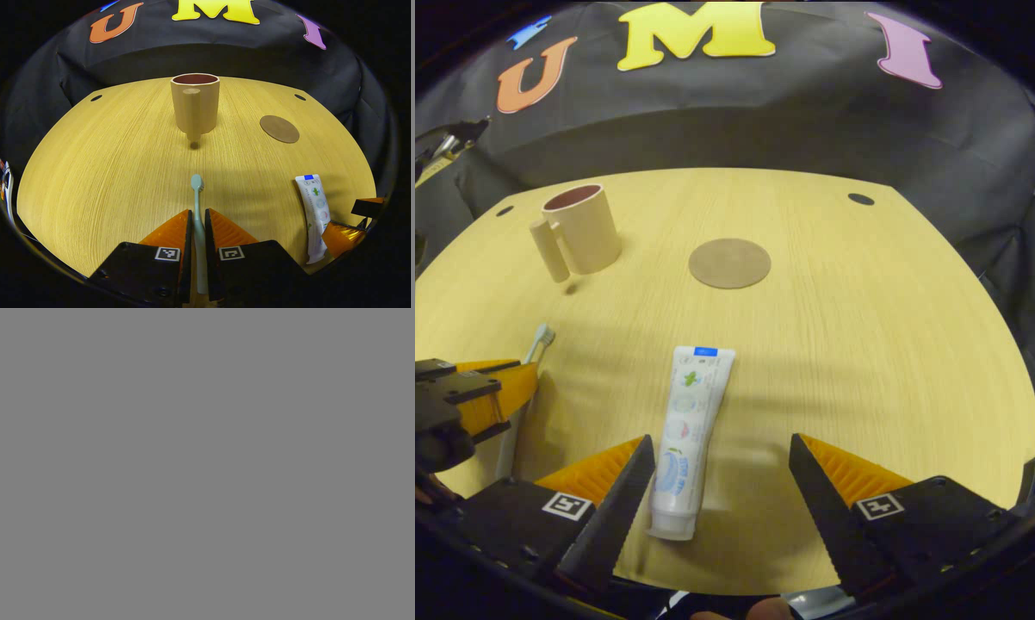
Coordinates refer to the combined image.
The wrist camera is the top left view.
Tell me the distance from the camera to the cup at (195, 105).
0.158 m.
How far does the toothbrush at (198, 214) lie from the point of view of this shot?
0.143 m.
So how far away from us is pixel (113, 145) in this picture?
0.217 m.
